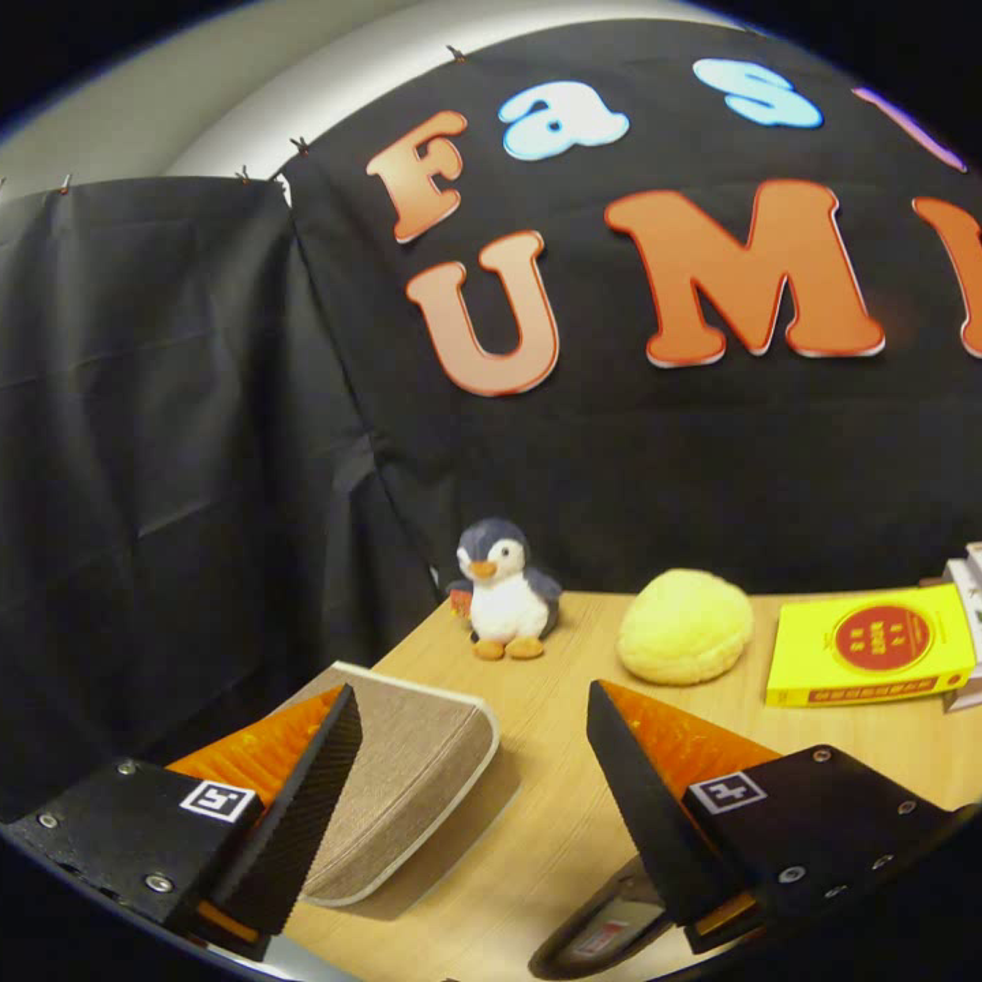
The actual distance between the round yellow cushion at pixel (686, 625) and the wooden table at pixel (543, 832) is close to 11.7 inches.
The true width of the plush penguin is 4.8 inches.
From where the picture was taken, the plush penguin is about 24.3 inches away.
